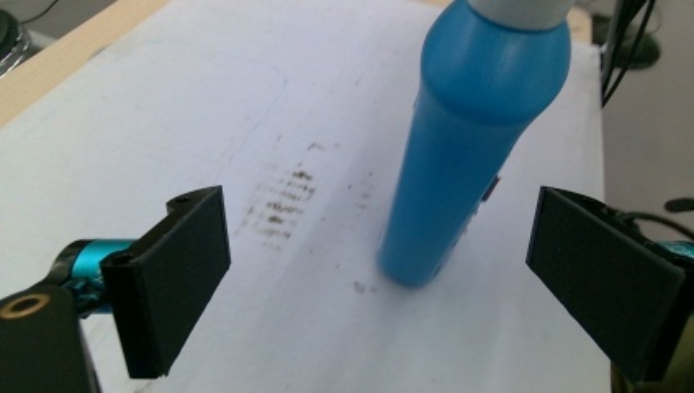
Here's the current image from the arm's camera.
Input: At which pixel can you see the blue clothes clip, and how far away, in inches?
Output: not found
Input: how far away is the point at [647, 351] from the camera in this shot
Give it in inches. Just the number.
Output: 2.7
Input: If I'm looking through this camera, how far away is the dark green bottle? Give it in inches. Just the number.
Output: not in the image
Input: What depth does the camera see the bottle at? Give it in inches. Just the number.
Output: 5.3
